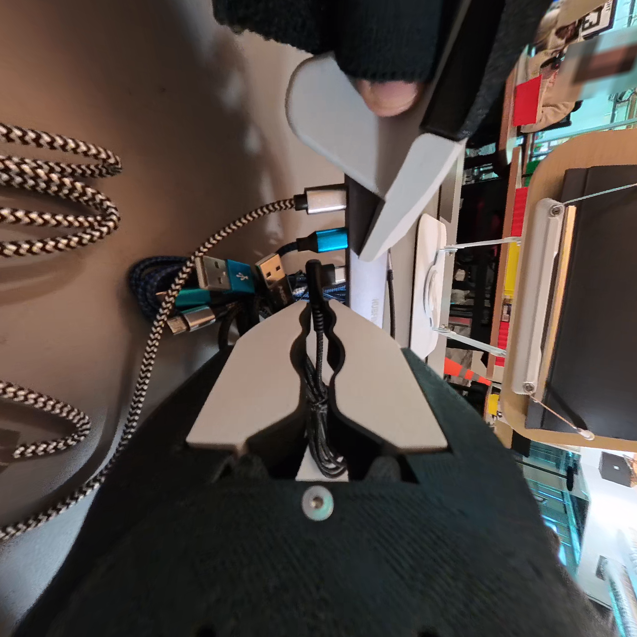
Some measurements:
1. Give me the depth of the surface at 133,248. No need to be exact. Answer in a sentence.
From the viewpoint of this photo, the surface at 133,248 is 4 in away.
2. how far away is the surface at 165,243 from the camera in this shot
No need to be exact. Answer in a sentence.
Measured from the camera, the surface at 165,243 is 4 in away.
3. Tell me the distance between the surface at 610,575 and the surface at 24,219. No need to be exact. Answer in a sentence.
The surface at 610,575 and the surface at 24,219 sit about 324 in from each other.
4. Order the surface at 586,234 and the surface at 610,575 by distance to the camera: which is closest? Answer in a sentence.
Comparing the surface at 586,234 and the surface at 610,575, the smaller distance from the camera belongs to the surface at 586,234.
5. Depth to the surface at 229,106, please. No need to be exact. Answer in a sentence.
The surface at 229,106 lies at roughly 5 in from the camera.
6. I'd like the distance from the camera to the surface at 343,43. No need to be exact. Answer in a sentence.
From the lens, the surface at 343,43 is about 3 in away.
